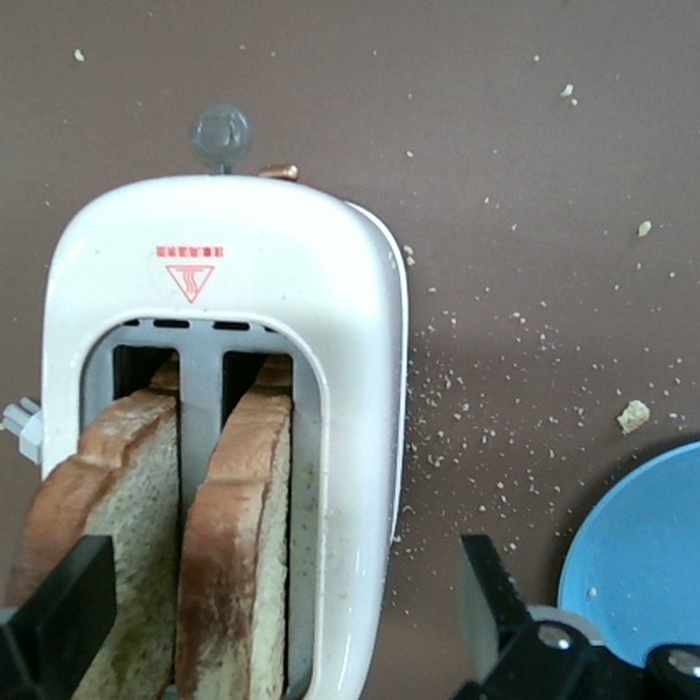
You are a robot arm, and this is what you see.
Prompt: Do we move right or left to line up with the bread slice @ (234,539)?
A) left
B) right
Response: A) left

